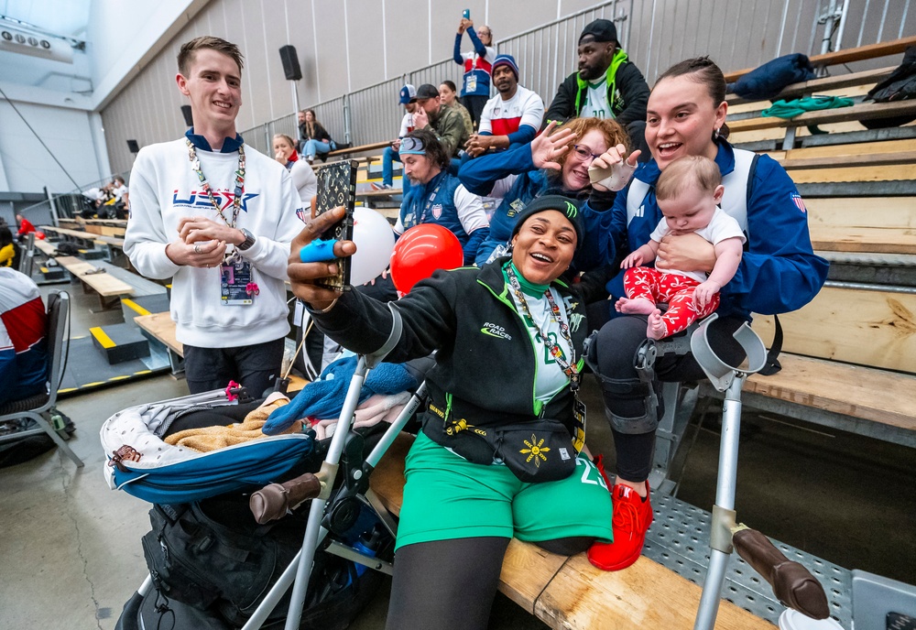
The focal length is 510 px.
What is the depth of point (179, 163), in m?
1.22
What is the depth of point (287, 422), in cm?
116.7
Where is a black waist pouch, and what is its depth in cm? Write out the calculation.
Location: (512, 447)
Edge pixels: (424, 430), (574, 458)
Size in pixels = sqrt((574 - 424)^2 + (458 - 430)^2) = 153 px
Actual size: about 29.7 cm
Depth = focal length * actual size / size in pixels = 510 * 29.7 / 153 = 99.0 cm
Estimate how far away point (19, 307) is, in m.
1.72
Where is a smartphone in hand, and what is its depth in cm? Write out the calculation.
Location: (331, 200)
Edge pixels: (337, 162), (339, 290)
Size in pixels = sqrt((339 - 337)^2 + (290 - 162)^2) = 128 px
Actual size: about 18.7 cm
Depth = focal length * actual size / size in pixels = 510 * 18.7 / 128 = 74.5 cm
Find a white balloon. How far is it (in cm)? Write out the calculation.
Location: (370, 244)
Edge pixels: (365, 283), (373, 210)
Size in pixels = sqrt((373 - 365)^2 + (283 - 210)^2) = 73 px
Actual size: about 21.9 cm
Depth = focal length * actual size / size in pixels = 510 * 21.9 / 73 = 153.0 cm
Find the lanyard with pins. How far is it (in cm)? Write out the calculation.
Location: (543, 335)
Edge pixels: (510, 266), (578, 388)
Size in pixels = sqrt((578 - 510)^2 + (388 - 266)^2) = 140 px
Actual size: about 28.4 cm
Depth = focal length * actual size / size in pixels = 510 * 28.4 / 140 = 103.5 cm
